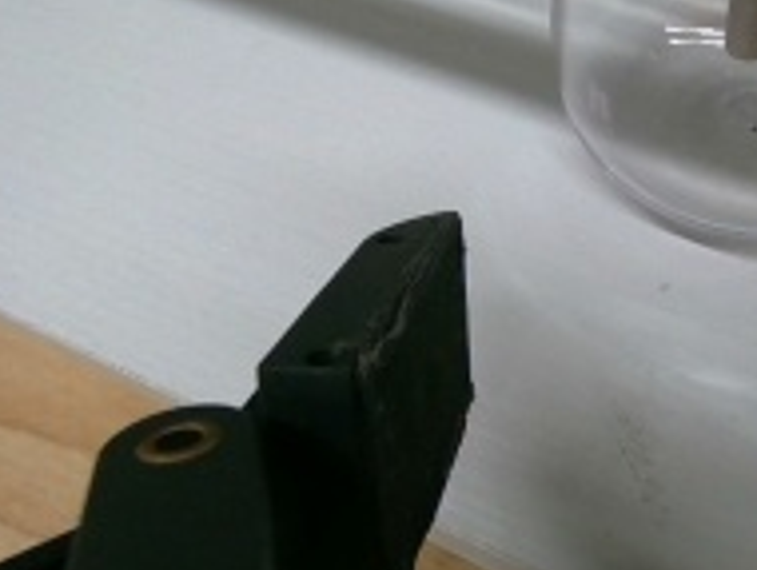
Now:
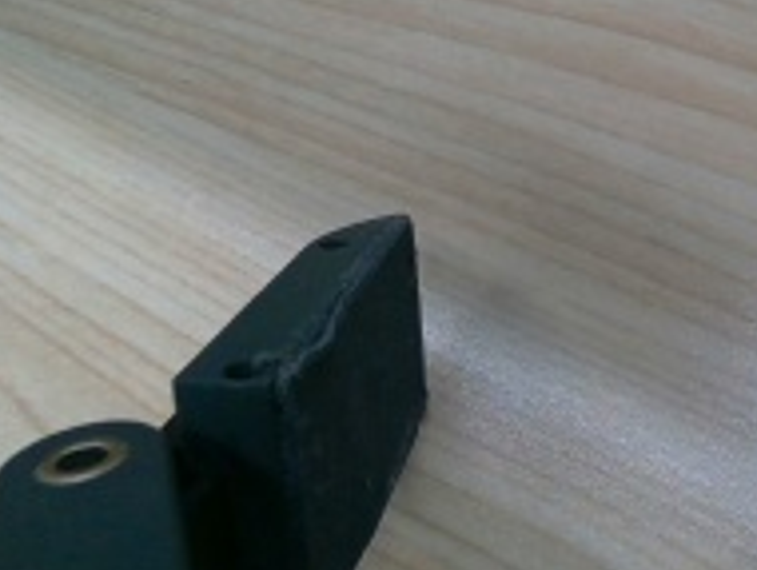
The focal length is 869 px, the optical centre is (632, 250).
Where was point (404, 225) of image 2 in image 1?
on the gripper
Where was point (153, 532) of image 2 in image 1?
on the gripper
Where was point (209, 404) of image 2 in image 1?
on the gripper
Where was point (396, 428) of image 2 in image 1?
on the gripper
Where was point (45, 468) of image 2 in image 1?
on the gripper
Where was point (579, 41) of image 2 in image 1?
out of view
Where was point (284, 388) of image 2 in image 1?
on the gripper
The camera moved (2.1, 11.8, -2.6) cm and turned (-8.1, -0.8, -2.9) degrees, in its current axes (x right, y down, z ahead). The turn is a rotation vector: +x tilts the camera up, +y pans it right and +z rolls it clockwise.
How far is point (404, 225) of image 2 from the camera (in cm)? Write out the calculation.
In image 1: it moves with the camera, so can't triangulate
Depth: about 8.7 cm
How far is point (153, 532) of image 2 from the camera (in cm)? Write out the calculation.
In image 1: it moves with the camera, so can't triangulate
Depth: about 5.4 cm
